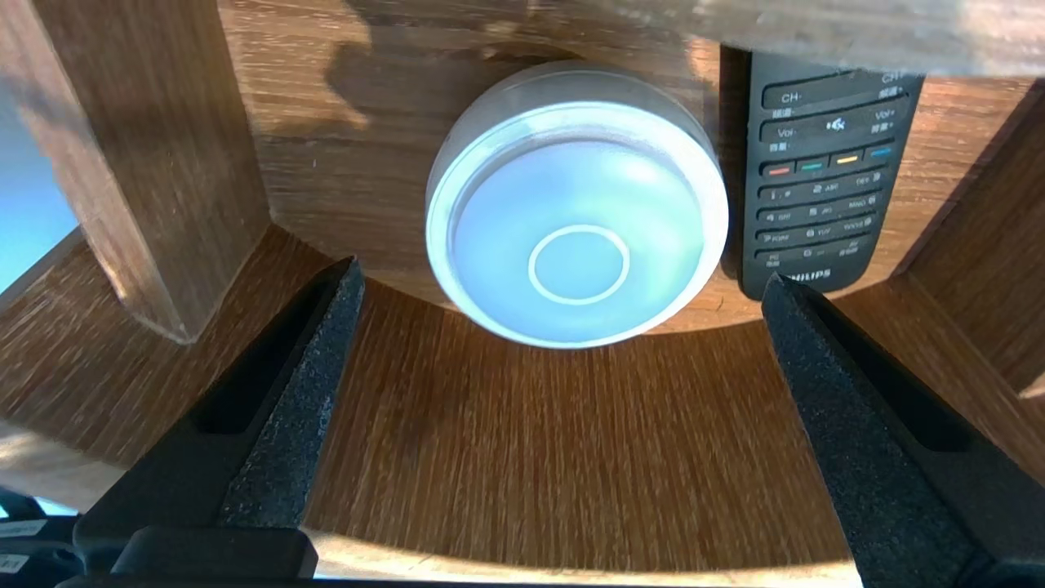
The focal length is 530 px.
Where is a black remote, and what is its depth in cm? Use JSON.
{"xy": [829, 117], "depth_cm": 15.5}
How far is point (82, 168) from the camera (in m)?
0.116
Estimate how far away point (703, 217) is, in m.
0.139
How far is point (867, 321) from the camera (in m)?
0.212
